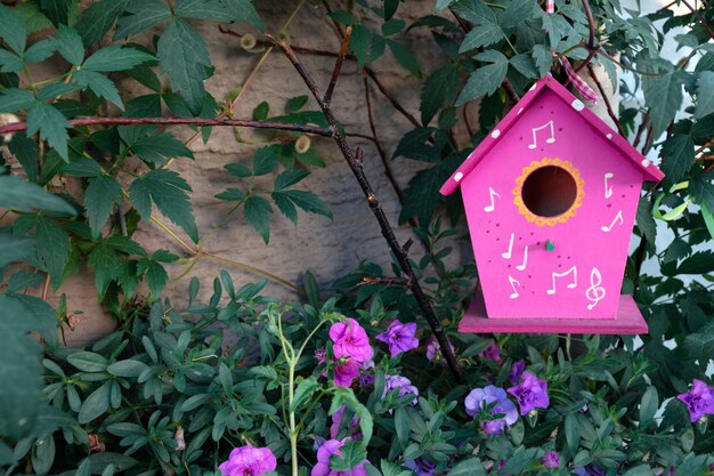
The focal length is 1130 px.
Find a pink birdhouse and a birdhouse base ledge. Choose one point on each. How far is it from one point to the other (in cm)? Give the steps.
Pink birdhouse: pixel (551, 219), depth ≈ 87.7 cm
Birdhouse base ledge: pixel (554, 325), depth ≈ 87.3 cm
Offset across the image ≈ 8.2 cm
Depth offset = 87.7 − 87.3 = 0.4 cm
Total distance = √(offset across the image² + depth offset²) = √(8.2² + 0.4²) = 8.2 cm
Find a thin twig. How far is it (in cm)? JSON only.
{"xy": [378, 211], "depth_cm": 92.2}
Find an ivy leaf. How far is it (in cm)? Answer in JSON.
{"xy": [184, 61], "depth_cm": 85.6}
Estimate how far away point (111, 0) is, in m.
0.874
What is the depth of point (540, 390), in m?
0.926
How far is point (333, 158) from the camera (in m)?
1.074
